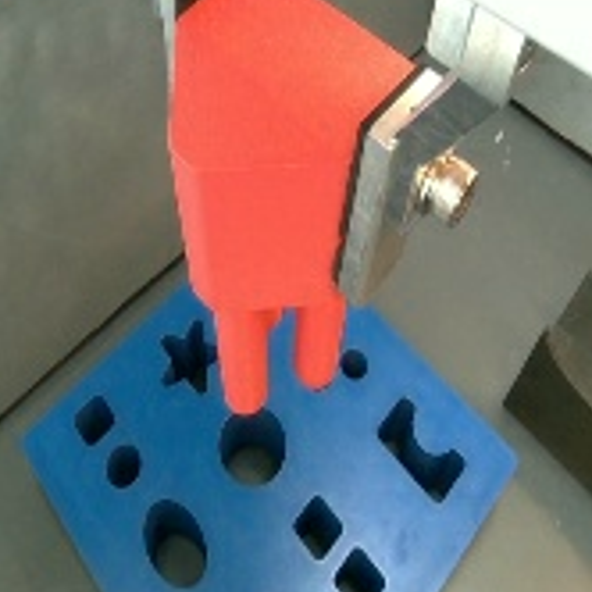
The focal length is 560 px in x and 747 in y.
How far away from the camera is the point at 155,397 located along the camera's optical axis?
36.5 centimetres

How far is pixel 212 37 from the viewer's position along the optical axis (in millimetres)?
134

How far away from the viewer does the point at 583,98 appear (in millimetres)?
603

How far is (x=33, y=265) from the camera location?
0.39 meters

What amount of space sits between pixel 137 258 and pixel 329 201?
1.174ft

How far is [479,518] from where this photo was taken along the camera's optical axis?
34.4 cm

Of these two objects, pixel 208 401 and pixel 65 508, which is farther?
pixel 208 401

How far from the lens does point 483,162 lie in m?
0.56

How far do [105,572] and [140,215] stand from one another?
0.22 metres

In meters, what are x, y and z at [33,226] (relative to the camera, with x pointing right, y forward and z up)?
(-0.188, 0.384, 0.037)

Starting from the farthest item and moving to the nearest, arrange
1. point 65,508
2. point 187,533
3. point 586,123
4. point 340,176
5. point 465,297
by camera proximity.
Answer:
1. point 586,123
2. point 465,297
3. point 187,533
4. point 65,508
5. point 340,176

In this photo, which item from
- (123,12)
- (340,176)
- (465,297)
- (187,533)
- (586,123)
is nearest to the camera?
(340,176)

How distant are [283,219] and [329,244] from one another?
13mm

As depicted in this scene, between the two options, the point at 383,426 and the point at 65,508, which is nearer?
the point at 65,508

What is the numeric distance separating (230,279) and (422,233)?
40.1cm

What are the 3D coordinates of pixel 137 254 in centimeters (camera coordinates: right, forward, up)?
(-13.1, 45.2, 2.5)

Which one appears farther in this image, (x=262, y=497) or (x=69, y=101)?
(x=69, y=101)

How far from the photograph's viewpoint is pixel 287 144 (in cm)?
11.7

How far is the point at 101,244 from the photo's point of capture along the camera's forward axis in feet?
1.41

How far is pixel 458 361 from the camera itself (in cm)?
45.4

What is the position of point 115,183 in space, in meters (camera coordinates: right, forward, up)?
(-0.142, 0.429, 0.067)

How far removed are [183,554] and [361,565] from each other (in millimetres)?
116

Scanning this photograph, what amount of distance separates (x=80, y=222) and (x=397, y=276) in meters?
0.26
